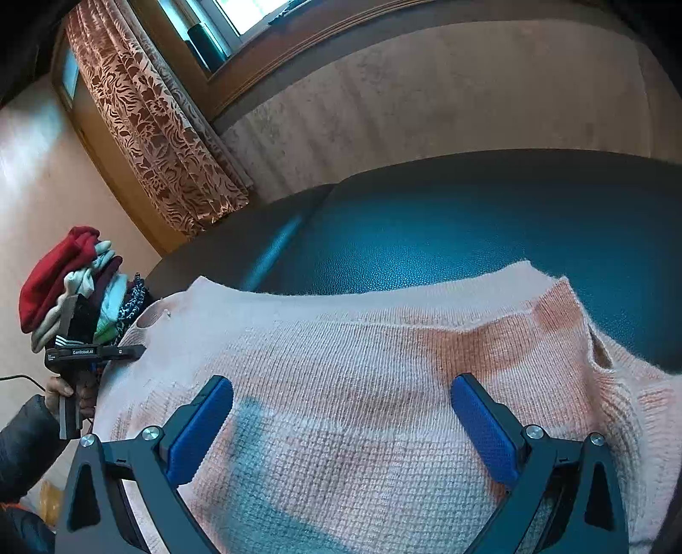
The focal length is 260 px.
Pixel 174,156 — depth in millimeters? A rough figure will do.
about 572 millimeters
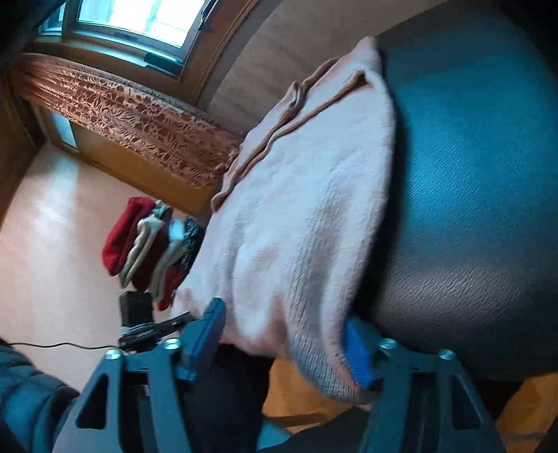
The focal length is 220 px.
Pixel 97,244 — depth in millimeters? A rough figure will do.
about 1350 millimeters
